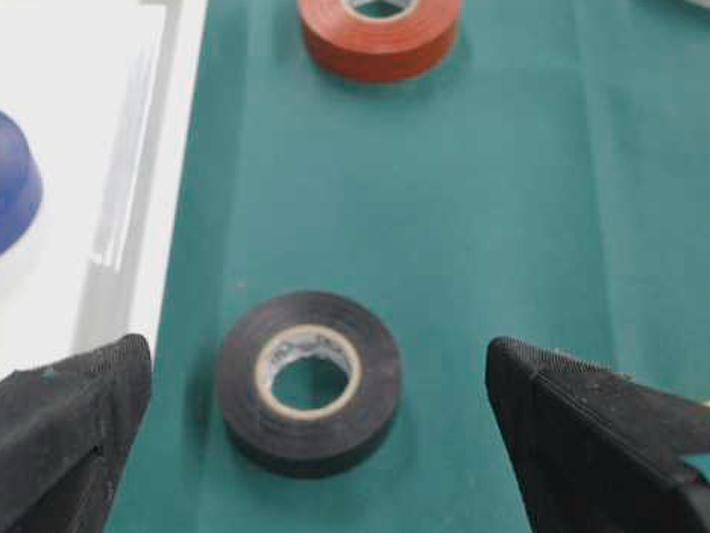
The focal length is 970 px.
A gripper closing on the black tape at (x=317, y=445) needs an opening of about 2.5in.
